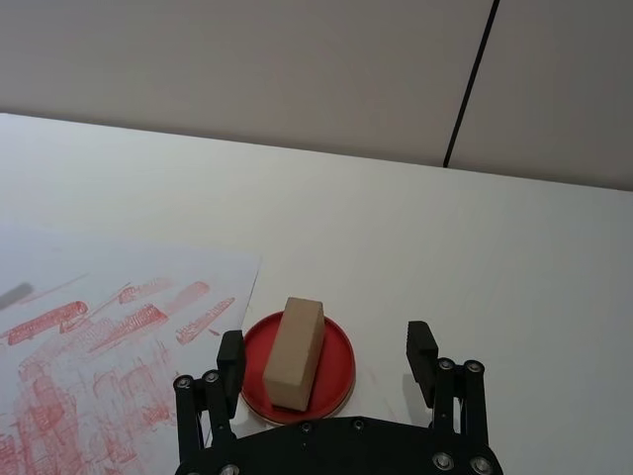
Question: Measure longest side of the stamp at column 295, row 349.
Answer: 5.5 centimetres

